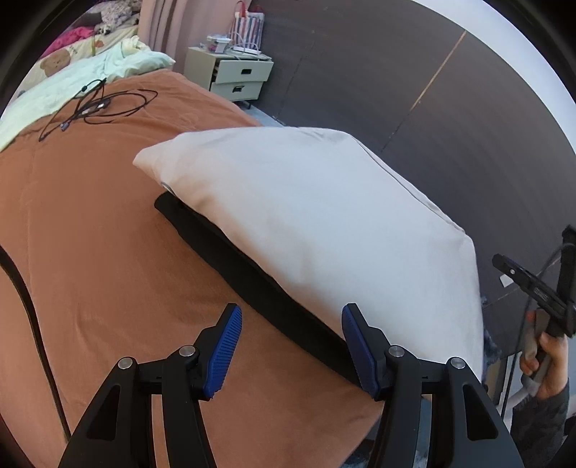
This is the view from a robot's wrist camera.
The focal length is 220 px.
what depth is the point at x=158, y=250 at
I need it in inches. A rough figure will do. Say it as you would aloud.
Nine inches

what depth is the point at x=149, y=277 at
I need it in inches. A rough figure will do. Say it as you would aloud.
Eight inches

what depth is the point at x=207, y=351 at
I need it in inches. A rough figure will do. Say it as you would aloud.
Three inches

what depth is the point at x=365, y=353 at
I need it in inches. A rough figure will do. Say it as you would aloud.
Three inches

